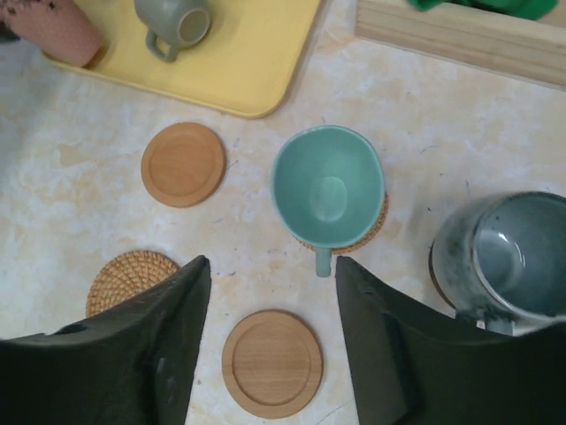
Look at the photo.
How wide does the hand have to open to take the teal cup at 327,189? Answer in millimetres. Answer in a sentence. From the image, the width of the teal cup at 327,189 is estimated at 85mm.
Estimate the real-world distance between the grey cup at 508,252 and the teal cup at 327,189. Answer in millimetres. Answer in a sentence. The actual distance between the grey cup at 508,252 and the teal cup at 327,189 is close to 160mm.
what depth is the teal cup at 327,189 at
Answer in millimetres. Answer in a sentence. Seen from the camera, the teal cup at 327,189 lies at a depth of 318mm.
